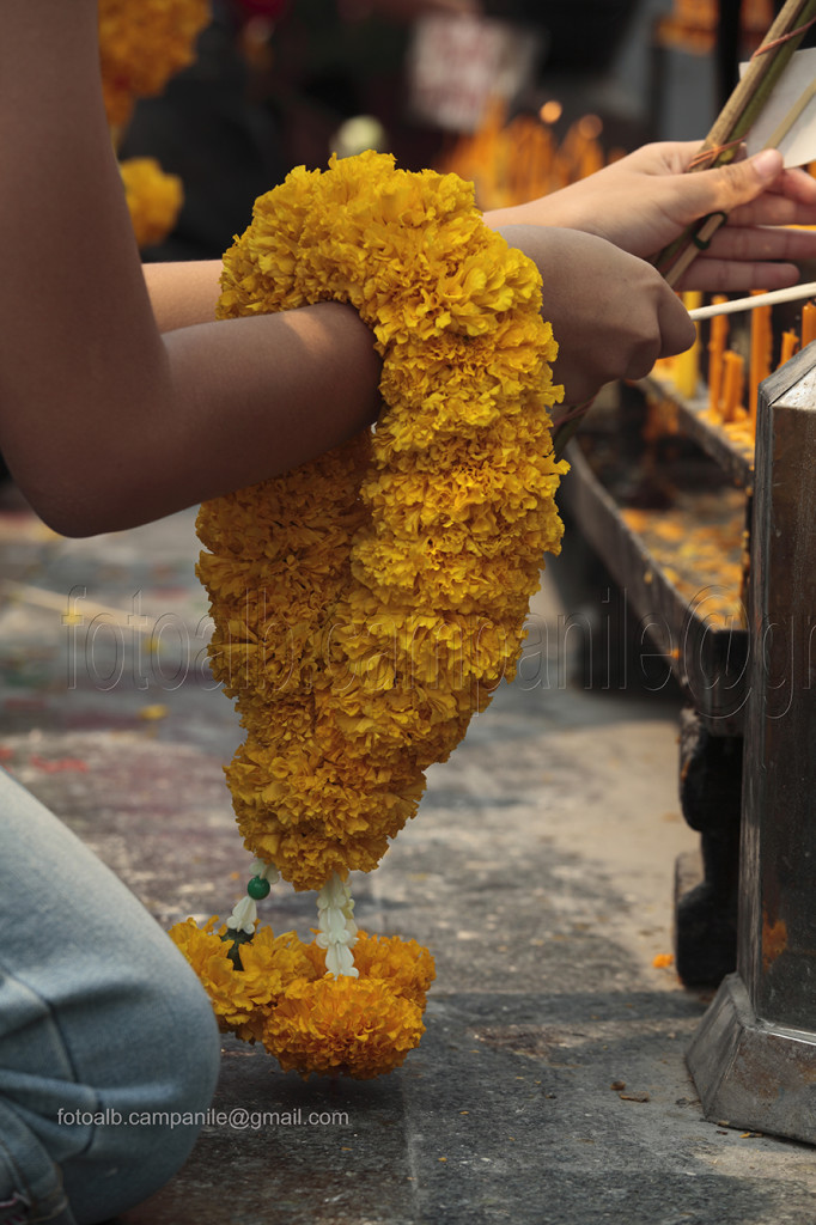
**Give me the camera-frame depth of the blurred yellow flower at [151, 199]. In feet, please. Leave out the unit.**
6.9

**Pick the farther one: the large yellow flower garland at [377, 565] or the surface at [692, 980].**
surface at [692, 980]

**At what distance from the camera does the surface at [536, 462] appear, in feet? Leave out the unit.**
3.7

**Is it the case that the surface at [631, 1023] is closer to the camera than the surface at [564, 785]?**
yes

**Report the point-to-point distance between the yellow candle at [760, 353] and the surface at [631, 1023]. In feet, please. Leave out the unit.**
1.5

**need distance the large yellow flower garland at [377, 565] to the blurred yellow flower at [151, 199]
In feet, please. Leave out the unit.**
3.5

